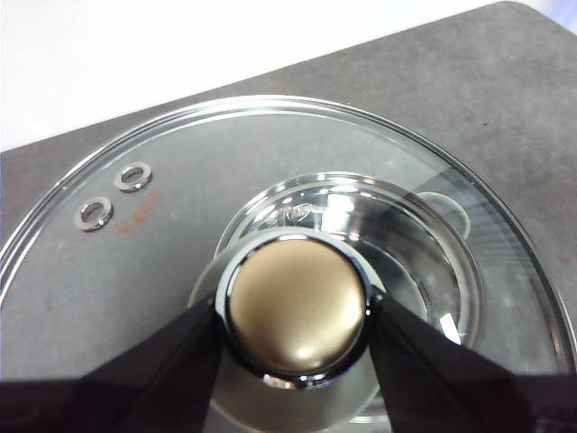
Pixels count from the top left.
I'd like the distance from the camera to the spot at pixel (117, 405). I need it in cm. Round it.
around 7 centimetres
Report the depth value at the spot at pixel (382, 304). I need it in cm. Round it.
around 11 centimetres
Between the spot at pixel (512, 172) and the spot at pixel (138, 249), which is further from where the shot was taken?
the spot at pixel (512, 172)
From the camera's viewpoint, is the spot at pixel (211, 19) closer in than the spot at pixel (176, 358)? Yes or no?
no
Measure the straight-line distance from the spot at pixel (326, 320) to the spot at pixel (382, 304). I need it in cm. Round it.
around 2 centimetres
